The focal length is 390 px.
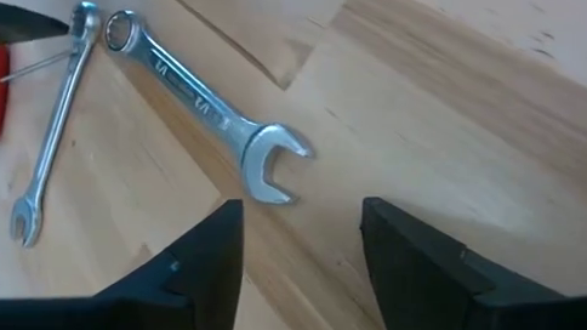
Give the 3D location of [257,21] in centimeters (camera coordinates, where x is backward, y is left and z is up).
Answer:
(-13.1, 1.2, 4.9)

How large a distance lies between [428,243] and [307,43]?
71 mm

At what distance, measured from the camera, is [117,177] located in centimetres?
16.7

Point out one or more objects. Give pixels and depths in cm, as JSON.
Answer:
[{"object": "thinner wrench", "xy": [51, 134], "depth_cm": 19.4}]

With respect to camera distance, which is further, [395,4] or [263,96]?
[263,96]

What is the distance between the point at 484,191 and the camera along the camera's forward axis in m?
0.09

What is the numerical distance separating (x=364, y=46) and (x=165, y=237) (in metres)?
0.10

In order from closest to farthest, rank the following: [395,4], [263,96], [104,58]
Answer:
[395,4] → [263,96] → [104,58]

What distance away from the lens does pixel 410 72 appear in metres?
0.10

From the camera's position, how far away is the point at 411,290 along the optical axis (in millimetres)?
79

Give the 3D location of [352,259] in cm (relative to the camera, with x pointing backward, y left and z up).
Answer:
(-10.7, -1.6, -2.5)

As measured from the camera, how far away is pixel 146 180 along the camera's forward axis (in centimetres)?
15.7

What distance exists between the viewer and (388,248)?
0.09 meters

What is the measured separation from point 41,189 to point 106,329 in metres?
0.20

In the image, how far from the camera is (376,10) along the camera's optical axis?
0.11m

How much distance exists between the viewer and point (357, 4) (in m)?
0.11

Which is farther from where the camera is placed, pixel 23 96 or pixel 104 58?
pixel 23 96
